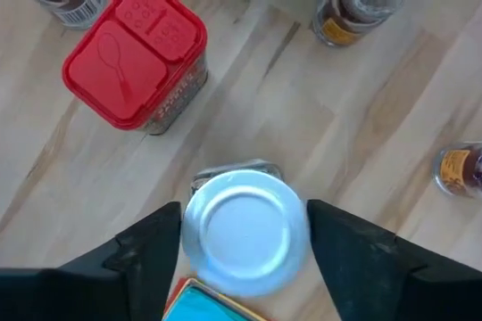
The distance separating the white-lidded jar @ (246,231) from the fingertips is 1.4 centimetres.
